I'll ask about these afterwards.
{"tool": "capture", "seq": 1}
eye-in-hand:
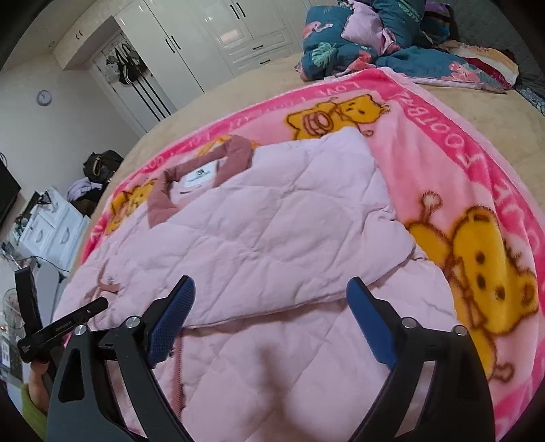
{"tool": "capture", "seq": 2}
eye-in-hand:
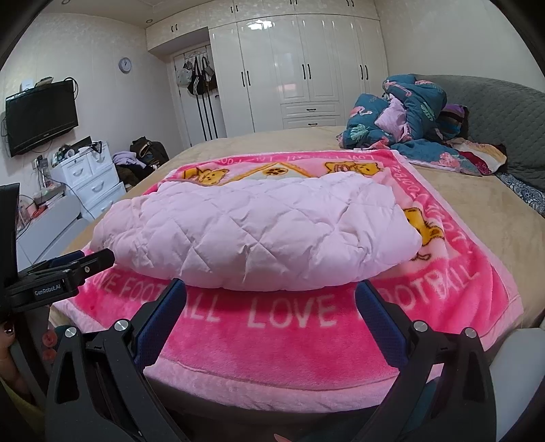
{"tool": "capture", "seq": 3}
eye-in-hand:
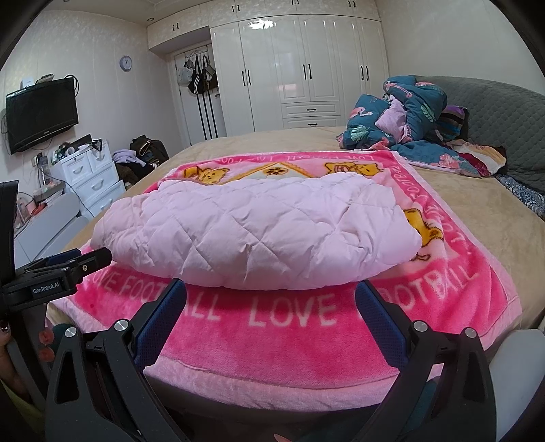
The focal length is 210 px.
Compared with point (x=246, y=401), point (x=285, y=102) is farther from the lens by 2.26m.
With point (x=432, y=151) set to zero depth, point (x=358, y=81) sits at 1.43m.
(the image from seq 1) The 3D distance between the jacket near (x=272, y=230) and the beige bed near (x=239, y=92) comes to 0.96m.
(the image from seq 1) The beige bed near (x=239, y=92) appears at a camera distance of 0.88m.
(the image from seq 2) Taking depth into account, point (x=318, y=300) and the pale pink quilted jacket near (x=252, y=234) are 0.13m apart.
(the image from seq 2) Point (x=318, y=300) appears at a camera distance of 0.28m.
